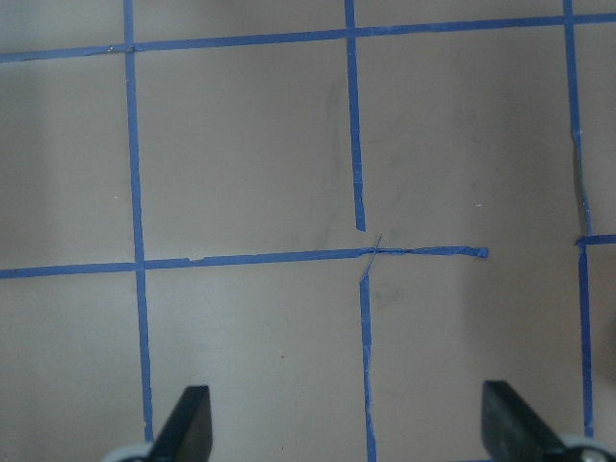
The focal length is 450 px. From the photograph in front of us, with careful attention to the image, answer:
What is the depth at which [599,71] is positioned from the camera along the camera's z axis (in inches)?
19.01

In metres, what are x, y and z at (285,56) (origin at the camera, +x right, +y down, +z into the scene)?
(-0.026, -0.193, 0.488)

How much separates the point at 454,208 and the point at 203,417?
40.5 cm

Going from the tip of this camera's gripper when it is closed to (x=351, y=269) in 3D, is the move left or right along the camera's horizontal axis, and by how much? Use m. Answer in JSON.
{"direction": "right", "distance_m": 0.034}

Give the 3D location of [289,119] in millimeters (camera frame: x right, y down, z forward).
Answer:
(-22, -123, 488)

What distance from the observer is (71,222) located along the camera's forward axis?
0.49 m

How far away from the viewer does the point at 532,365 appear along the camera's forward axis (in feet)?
1.58

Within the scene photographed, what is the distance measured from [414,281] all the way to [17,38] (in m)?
0.51

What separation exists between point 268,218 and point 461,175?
0.705 ft

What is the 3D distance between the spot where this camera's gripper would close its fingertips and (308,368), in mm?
338

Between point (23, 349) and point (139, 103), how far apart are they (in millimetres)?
300

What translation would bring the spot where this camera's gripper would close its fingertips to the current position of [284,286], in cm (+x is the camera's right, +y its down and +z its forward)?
(-3.9, 0.1, 32.7)

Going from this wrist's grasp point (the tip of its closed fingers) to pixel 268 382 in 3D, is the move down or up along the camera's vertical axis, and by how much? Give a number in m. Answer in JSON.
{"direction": "down", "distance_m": 0.106}

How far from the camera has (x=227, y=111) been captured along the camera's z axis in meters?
0.49

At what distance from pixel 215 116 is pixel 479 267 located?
1.086 ft

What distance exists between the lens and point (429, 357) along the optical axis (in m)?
0.48

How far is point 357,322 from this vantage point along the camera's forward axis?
1.594ft

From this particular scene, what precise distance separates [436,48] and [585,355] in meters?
0.37

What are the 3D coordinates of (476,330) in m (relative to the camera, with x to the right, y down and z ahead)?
(0.181, 0.106, 0.484)

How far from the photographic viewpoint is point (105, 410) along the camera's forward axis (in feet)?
1.61

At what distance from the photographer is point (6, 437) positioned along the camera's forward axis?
49.1 centimetres

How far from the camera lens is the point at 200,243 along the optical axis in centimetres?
48.9
